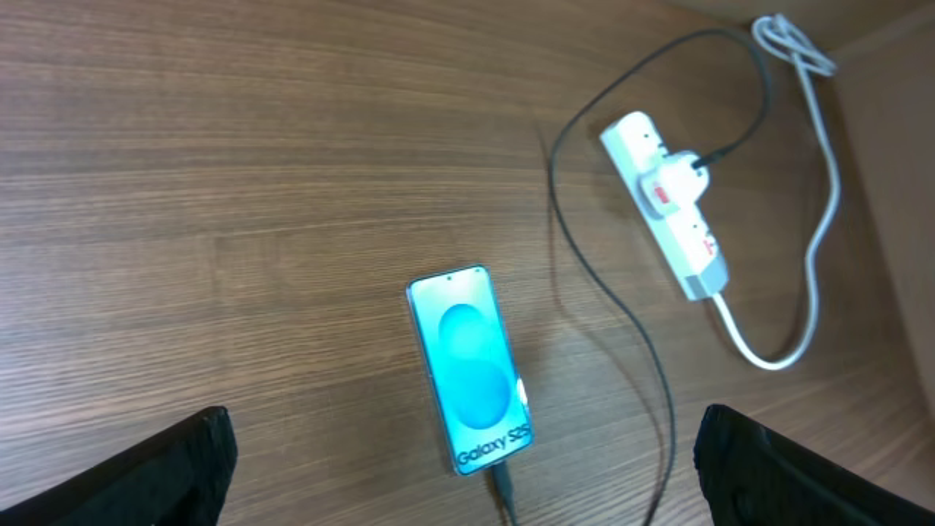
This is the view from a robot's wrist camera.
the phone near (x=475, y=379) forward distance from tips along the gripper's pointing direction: 0.21 metres
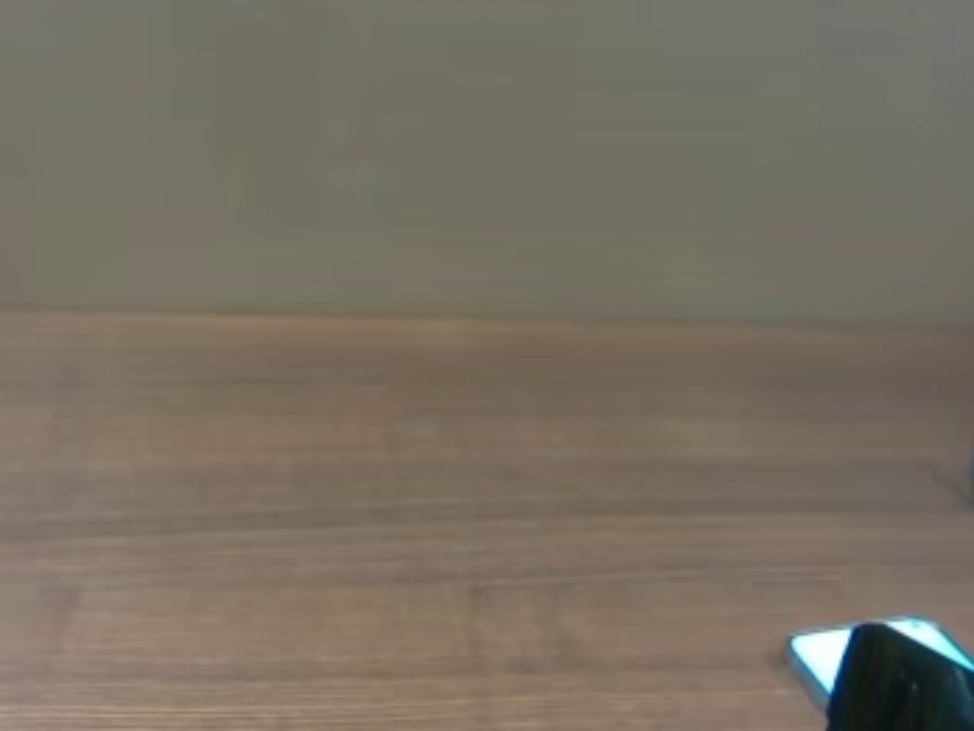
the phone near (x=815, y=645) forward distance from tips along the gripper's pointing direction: 0.21 metres
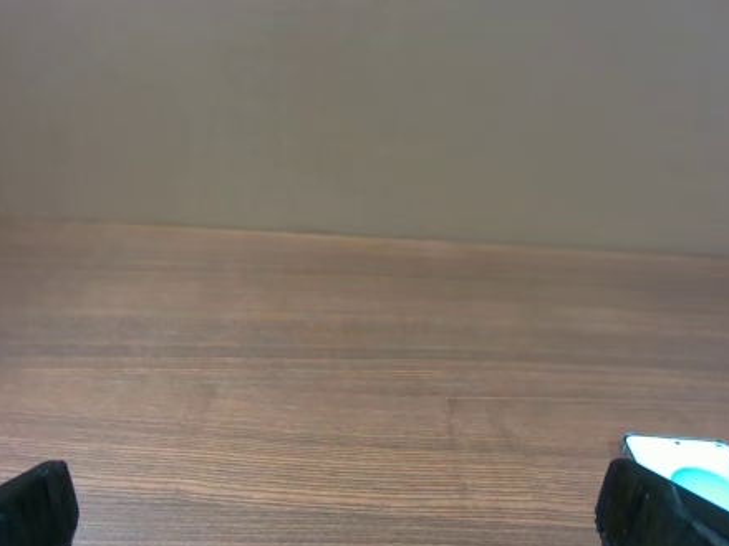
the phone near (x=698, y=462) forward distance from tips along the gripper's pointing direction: 0.18 metres
